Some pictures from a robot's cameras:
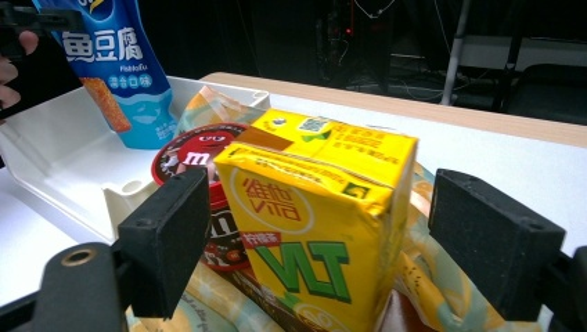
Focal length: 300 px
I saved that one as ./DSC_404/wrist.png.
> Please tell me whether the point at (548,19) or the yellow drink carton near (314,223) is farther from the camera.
point at (548,19)
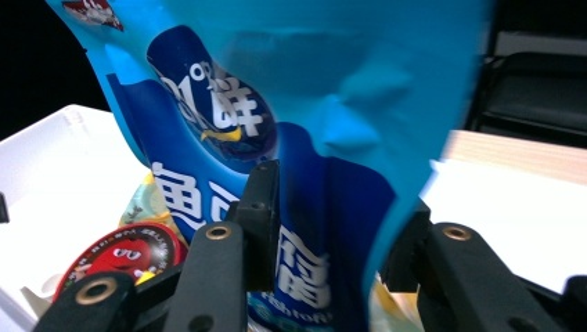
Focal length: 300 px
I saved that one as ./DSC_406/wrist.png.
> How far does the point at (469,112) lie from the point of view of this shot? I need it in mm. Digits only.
868
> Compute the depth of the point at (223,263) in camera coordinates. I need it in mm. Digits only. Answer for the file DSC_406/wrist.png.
60
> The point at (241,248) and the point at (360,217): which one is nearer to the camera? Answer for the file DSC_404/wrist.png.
point at (360,217)
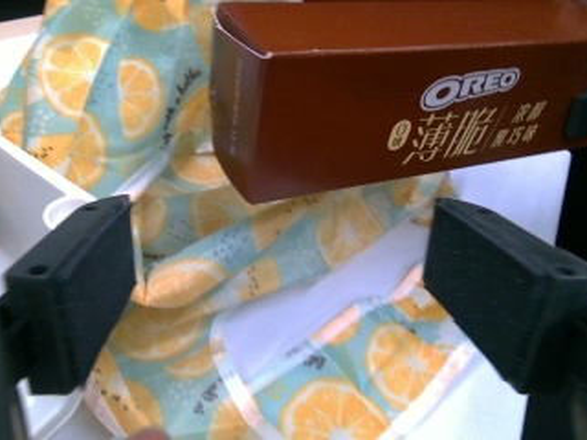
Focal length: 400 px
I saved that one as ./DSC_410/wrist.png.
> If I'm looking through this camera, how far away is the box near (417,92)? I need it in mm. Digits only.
141
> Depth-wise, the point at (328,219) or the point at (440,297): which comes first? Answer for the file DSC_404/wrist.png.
point at (328,219)
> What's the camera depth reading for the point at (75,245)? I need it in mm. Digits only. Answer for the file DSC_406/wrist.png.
339
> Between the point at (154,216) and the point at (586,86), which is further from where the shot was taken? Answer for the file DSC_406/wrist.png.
point at (586,86)
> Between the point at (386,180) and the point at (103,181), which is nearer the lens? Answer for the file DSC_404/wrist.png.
point at (386,180)
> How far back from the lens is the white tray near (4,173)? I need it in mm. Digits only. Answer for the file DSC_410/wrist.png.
150
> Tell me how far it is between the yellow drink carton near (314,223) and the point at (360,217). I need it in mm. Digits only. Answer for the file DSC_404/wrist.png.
19
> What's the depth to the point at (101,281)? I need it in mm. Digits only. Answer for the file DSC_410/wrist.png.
81
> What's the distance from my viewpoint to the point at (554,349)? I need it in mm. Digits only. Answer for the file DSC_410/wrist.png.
73
